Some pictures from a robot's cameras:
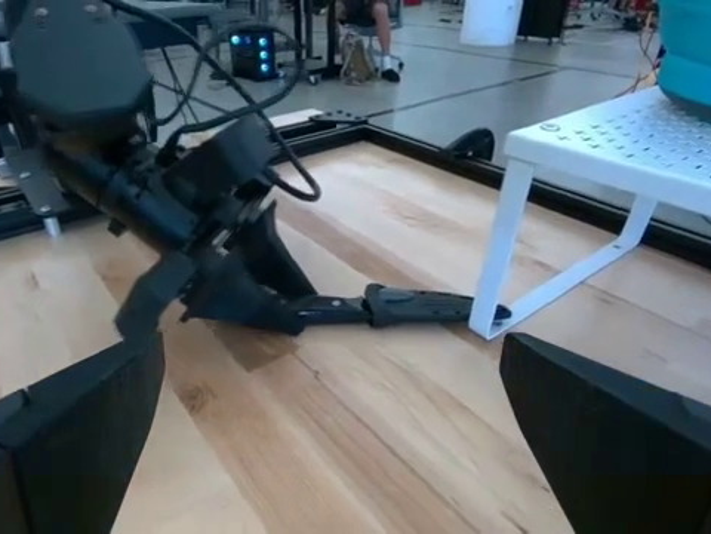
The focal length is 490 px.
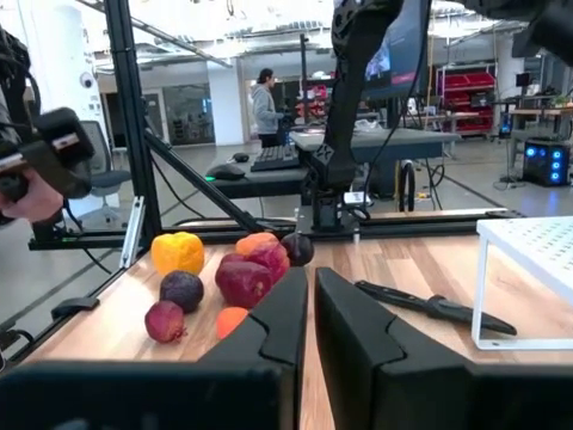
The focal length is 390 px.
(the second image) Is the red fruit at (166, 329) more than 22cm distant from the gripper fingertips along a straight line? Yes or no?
Yes
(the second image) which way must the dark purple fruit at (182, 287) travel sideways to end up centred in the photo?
Right
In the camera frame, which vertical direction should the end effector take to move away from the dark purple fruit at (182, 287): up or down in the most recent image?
Up
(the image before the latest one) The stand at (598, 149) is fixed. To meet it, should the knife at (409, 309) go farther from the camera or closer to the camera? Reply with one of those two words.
Closer
